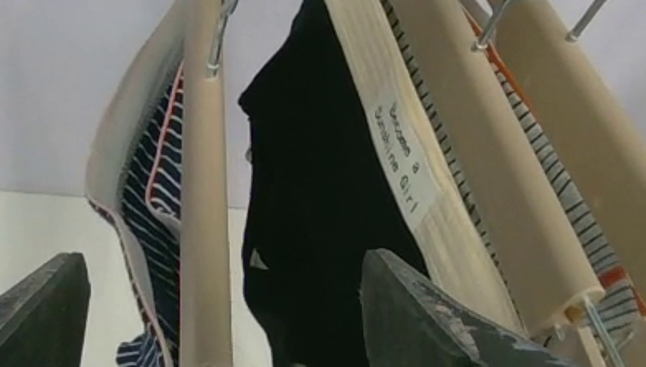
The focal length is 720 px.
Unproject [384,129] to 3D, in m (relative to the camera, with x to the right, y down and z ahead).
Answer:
(0.023, -0.022, 0.292)

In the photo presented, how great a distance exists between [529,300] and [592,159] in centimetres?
5.6

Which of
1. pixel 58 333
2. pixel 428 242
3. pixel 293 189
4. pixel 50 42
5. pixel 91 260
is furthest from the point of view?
pixel 91 260

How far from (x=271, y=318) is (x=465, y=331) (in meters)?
0.316

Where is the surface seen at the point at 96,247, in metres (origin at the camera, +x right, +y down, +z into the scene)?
(-0.222, 0.062, 0.678)

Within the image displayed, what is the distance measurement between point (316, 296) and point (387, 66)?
0.131 meters

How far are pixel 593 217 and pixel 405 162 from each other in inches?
2.72

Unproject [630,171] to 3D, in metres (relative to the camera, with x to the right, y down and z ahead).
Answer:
(0.098, -0.004, 0.245)

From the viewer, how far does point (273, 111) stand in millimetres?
375

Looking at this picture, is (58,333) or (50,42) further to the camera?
(50,42)

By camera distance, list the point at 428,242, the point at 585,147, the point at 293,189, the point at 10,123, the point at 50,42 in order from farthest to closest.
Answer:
1. the point at 10,123
2. the point at 50,42
3. the point at 293,189
4. the point at 428,242
5. the point at 585,147

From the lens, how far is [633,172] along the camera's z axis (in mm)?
245

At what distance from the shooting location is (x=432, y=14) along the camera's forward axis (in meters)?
0.272

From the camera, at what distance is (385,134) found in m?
0.292

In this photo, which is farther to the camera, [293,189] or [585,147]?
[293,189]

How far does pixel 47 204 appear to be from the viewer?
68.8 cm

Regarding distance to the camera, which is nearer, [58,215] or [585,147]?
[585,147]

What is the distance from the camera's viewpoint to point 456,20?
26.5 cm

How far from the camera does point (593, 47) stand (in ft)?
2.054

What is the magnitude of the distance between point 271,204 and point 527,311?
0.569 ft

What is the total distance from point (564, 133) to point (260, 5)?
0.337 m

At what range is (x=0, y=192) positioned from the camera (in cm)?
67.9

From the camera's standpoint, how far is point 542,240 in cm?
22.8
